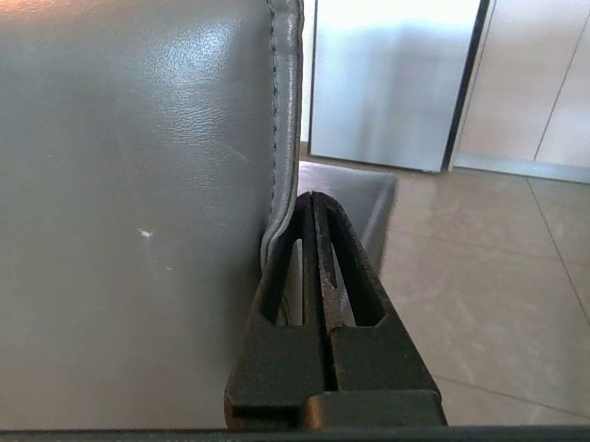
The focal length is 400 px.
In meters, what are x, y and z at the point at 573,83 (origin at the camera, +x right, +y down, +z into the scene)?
(1.086, -0.536, 1.602)

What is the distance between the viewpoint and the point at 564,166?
178.4cm

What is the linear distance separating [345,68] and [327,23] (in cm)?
19.7

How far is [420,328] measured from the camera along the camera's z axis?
3.488 ft

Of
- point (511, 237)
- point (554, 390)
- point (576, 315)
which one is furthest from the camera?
point (511, 237)

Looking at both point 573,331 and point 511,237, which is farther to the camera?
point 511,237

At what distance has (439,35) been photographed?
5.166 feet

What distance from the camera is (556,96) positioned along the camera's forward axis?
5.395ft

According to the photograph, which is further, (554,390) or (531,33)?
(531,33)

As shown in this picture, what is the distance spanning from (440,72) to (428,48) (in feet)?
0.348

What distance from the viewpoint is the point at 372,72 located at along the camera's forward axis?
67.62 inches

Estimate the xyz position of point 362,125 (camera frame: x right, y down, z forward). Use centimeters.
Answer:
(30.9, -43.8, 185.5)

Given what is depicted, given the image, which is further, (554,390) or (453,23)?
(453,23)

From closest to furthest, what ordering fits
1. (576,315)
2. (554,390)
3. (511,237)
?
(554,390), (576,315), (511,237)

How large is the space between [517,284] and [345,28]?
46.43 inches

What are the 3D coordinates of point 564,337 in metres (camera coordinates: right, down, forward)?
(0.704, 0.305, 1.067)

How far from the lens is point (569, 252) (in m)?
1.398

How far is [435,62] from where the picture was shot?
1624mm

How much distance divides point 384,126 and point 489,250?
731 mm

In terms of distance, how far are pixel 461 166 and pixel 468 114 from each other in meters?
0.260

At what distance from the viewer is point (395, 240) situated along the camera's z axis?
4.604ft

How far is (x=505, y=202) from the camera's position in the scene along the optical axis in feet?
5.474

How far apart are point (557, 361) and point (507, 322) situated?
139 mm
